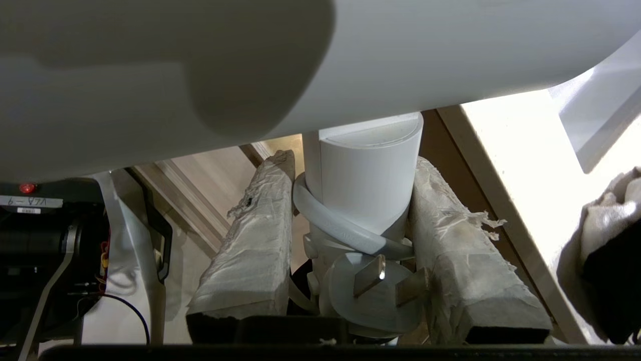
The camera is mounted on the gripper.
Estimate the real-world distance between the spot at (102, 243) and the spot at (136, 225). Give it in cm. Number only.
Answer: 9.1
Which is closest to the camera between the spot at (608, 158) and the spot at (136, 225)?
Answer: spot at (608, 158)
The spot at (541, 176) — depth in cm? Number only.
Answer: 40.2
